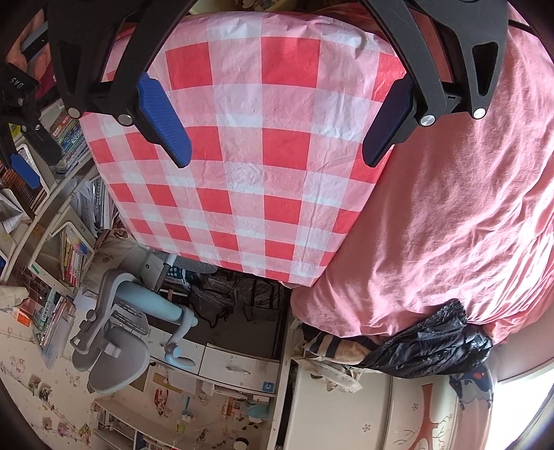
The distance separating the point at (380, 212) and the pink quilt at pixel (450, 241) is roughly 119 mm.
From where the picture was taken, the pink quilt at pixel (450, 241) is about 233 mm away.
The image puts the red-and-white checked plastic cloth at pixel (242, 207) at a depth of 345 mm.
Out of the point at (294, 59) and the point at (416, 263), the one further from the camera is the point at (416, 263).
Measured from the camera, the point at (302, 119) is 215 mm away.
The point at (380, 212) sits 279 mm from the camera.
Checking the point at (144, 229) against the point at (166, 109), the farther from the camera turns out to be the point at (144, 229).
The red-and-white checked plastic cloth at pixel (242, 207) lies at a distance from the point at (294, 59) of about 238 mm.
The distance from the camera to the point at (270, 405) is 877 mm.
